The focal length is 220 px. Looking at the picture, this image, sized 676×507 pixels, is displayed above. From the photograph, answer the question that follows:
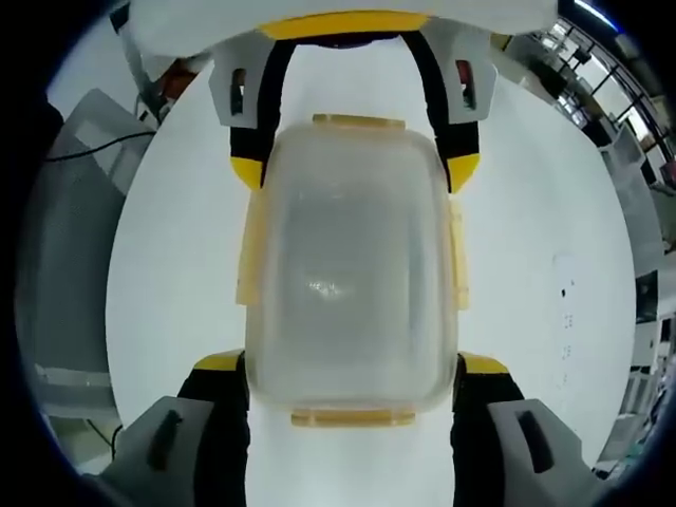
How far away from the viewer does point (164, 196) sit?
0.609ft

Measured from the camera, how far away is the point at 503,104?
262 mm

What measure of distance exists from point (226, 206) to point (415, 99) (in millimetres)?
265

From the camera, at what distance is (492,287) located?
180mm

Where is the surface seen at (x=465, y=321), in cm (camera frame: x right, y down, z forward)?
(10.4, 5.7, 17.1)

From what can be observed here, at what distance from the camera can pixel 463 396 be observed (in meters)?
0.07

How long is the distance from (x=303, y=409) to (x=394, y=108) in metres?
0.30

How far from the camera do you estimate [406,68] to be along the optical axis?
0.845 feet

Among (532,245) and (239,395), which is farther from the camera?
(532,245)

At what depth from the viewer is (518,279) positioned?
184 millimetres

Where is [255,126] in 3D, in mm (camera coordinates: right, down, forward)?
(-43, -61, 86)

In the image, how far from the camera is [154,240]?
0.570 ft

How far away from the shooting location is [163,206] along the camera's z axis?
183mm

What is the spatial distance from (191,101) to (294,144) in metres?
0.30

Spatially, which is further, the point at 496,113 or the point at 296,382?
the point at 496,113

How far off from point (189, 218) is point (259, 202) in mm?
129

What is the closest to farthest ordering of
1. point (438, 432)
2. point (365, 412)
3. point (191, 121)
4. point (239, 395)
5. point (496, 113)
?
point (239, 395)
point (365, 412)
point (438, 432)
point (191, 121)
point (496, 113)
